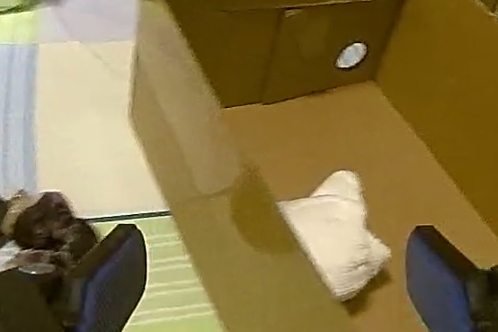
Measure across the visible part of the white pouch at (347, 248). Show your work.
Real size ≈ 6.3 cm
Edge pixels: (316, 188), (367, 284)
Apparent size = sqrt((367 - 316)^2 + (284 - 188)^2) = 109 px
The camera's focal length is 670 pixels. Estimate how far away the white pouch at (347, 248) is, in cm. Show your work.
Distance from the camera = focal length * real size / apparent size = 670 * 6.3 / 109 = 38.7 cm
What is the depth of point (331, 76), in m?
0.528
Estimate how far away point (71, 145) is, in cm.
44.0
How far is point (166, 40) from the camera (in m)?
0.363
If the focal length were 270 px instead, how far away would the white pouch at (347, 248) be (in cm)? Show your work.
Distance from the camera = focal length * real size / apparent size = 270 * 6.3 / 109 = 15.6 cm
